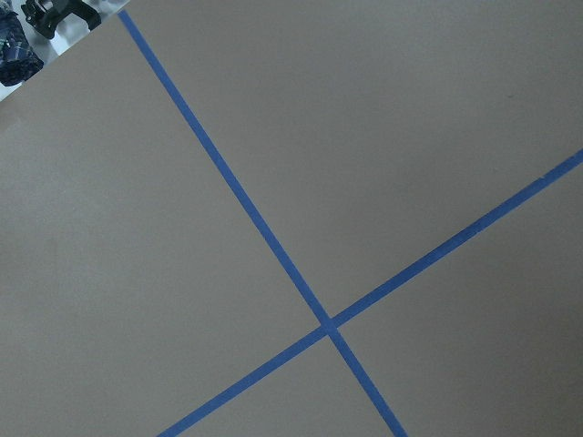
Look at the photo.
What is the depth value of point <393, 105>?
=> Around 0.408m.
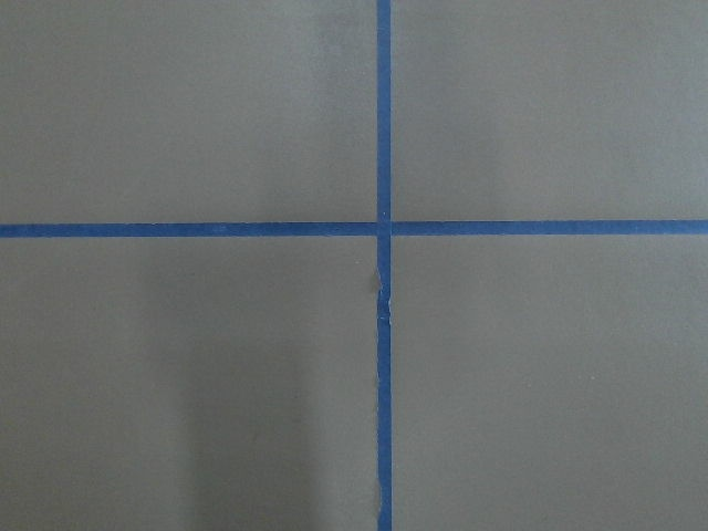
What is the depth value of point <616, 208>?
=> Around 0.371m.
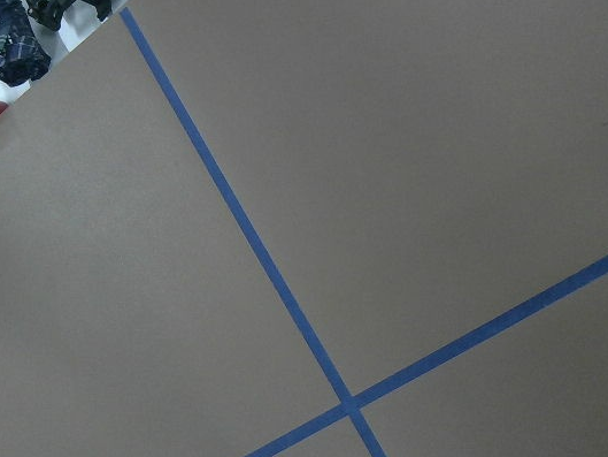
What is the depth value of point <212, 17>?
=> Around 0.460m.
